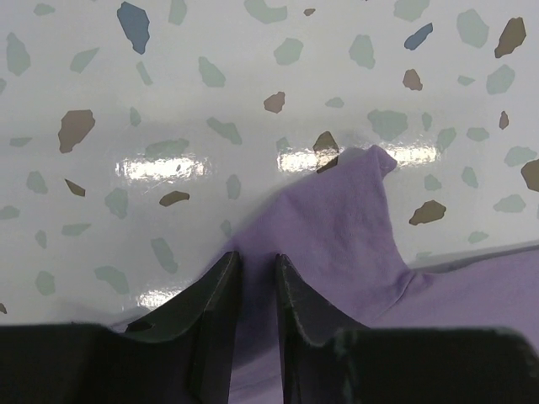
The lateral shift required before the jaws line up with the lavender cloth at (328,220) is 1.3 inches to the right.
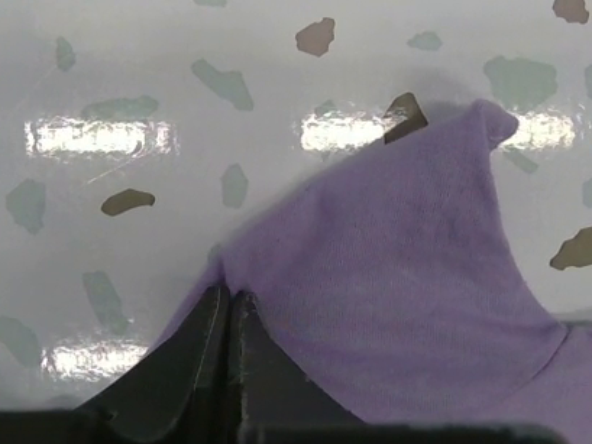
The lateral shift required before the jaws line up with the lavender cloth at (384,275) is 1.6 inches to the right.
